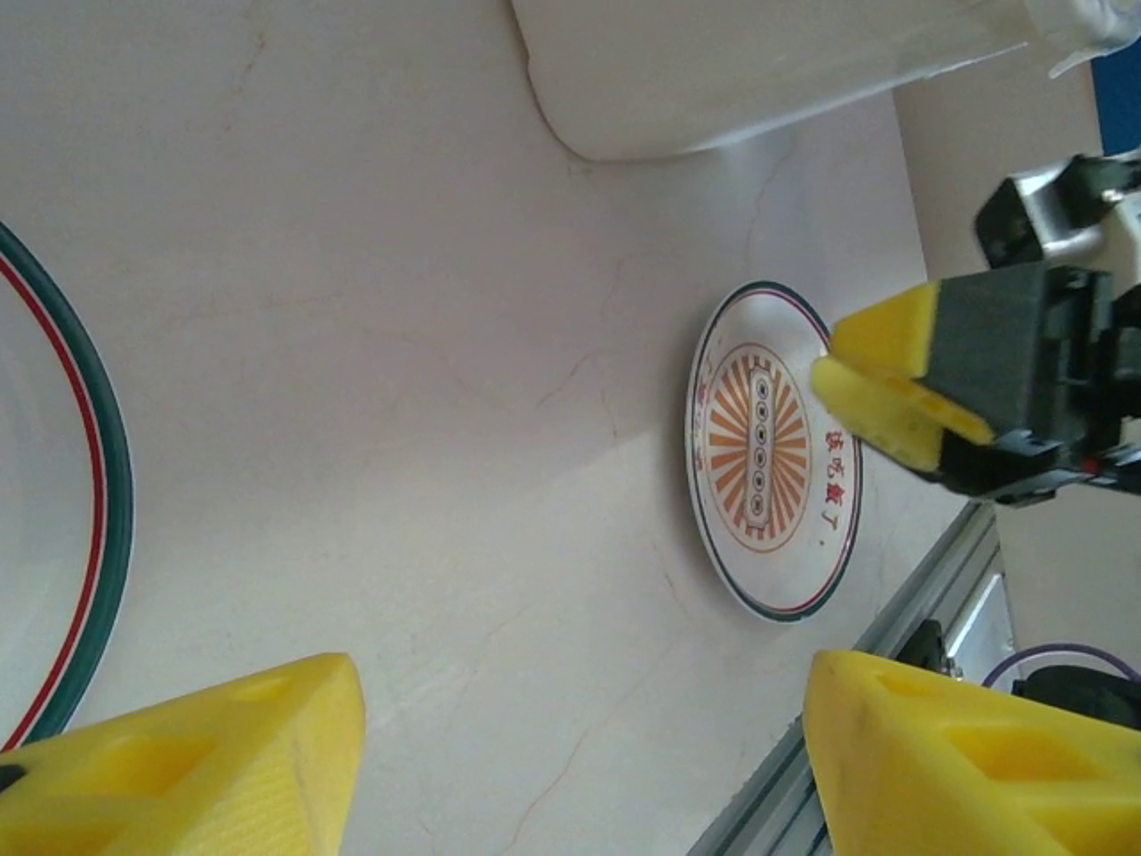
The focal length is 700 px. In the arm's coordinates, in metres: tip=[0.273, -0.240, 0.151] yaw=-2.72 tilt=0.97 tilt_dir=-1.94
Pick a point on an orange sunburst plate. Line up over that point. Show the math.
Orange sunburst plate: pixel (771, 455)
Going straight down, the gripper lands at: (224, 619)
Error right in the picture ≈ 0.283 m
Error up in the picture ≈ 0.067 m
Picture right, in the arm's axes = (cos(yaw), sin(yaw)) = (cos(-2.72), sin(-2.72)) = (-0.912, -0.409)
Picture up, in the arm's axes = (-sin(yaw), cos(yaw)) = (0.409, -0.912)
Move = error right · picture right + error up · picture up = 0.283 · (-0.912, -0.409) + 0.067 · (0.409, -0.912) = (-0.231, -0.177) m
Target = tip + move = (0.273, -0.240) + (-0.231, -0.177) = (0.042, -0.417) m
Length of the move = √((-0.231)² + (-0.177)²) = 0.291 m
Lined up before moving (within 0.02 m)? 0.291 ≥ 0.02, so no
